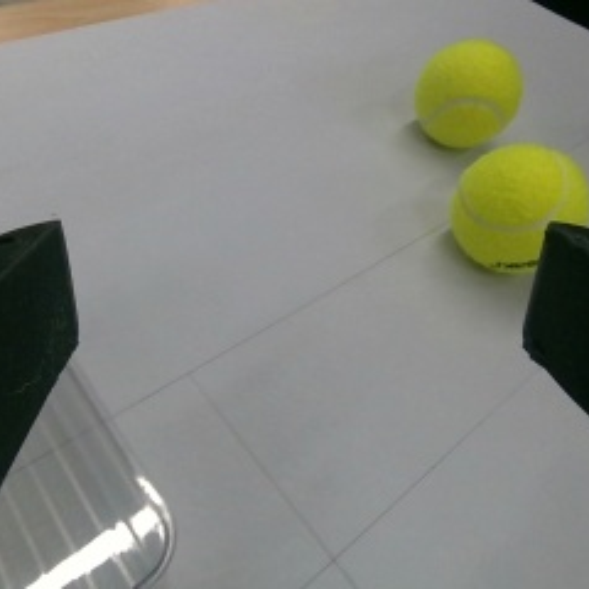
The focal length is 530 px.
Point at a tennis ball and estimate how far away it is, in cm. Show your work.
Position in the image: (472, 84)
Edges: (415, 94), (521, 94)
Size in the image = 521 - 415 = 106 px
True size: about 6.3 cm
Distance from the camera = focal length * true size / size in the image = 530 * 6.3 / 106 = 31.5 cm
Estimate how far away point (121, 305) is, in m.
0.243
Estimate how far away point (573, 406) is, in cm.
24.4
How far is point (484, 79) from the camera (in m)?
0.317
